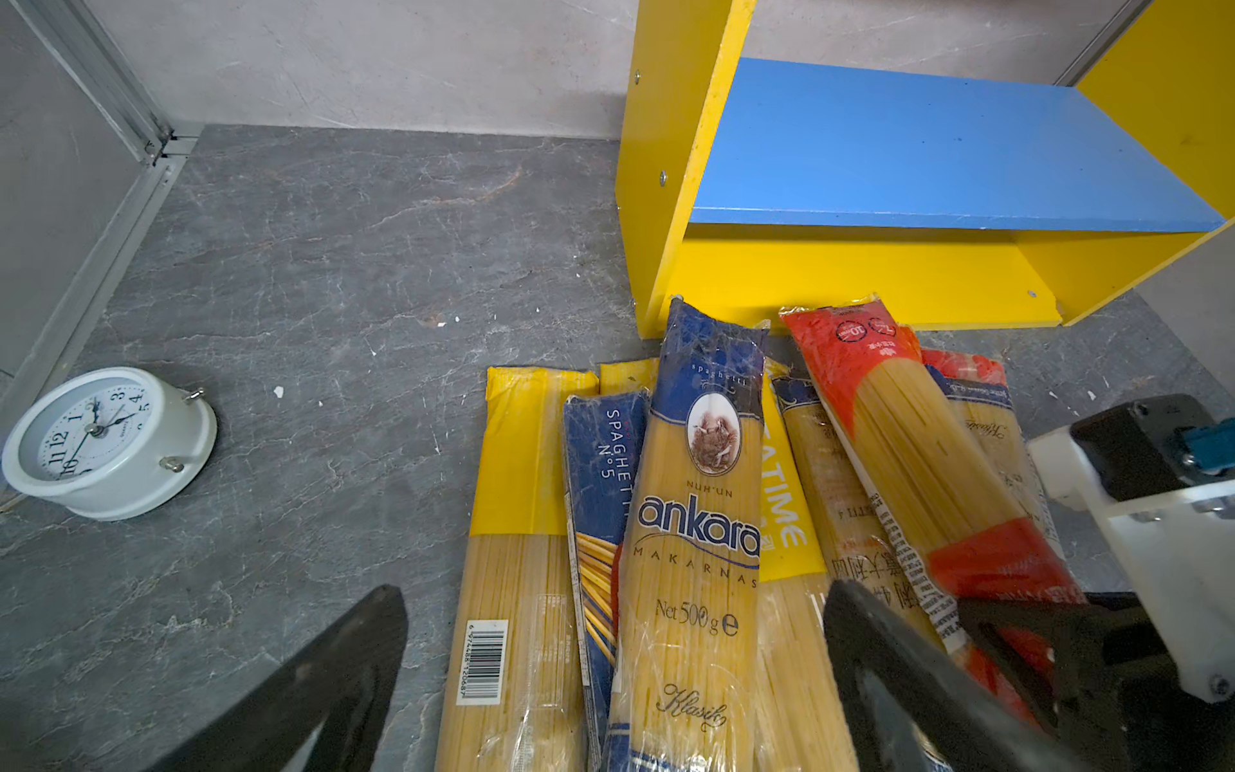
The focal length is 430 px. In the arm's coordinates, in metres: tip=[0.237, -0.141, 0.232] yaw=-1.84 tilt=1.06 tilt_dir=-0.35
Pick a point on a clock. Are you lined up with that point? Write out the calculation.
Clock: pixel (107, 442)
Where the gripper would land if lowered vertically: (568, 653)
Gap right in the picture ≈ -0.294 m
Gap up in the picture ≈ 0.107 m
Picture right, in the arm's axes = (cos(yaw), sin(yaw)) = (cos(-1.84), sin(-1.84)) = (-0.266, -0.964)
Picture up, in the arm's axes = (-sin(yaw), cos(yaw)) = (0.964, -0.266)
Move = gap right · picture right + gap up · picture up = -0.294 · (-0.266, -0.964) + 0.107 · (0.964, -0.266) = (0.181, 0.255) m
Goal = tip + move = (0.237, -0.141) + (0.181, 0.255) = (0.418, 0.114) m
Length of the move = √(0.181² + 0.255²) = 0.313 m
Lined up (within 0.02 m)? 0.313 ≥ 0.02, so no
